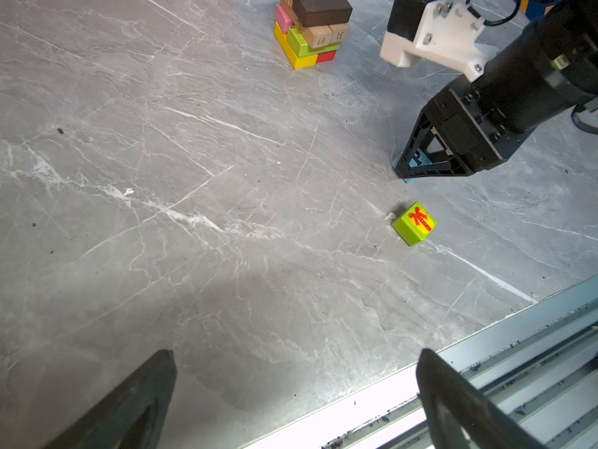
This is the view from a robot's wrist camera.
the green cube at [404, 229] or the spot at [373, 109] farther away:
The spot at [373, 109]
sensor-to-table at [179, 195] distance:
22 centimetres
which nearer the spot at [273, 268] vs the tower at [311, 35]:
The spot at [273, 268]
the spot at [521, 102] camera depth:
17 centimetres
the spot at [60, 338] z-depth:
17 centimetres
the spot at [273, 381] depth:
19 centimetres
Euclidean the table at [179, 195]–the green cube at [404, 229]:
21 centimetres
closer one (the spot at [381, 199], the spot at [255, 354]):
The spot at [255, 354]
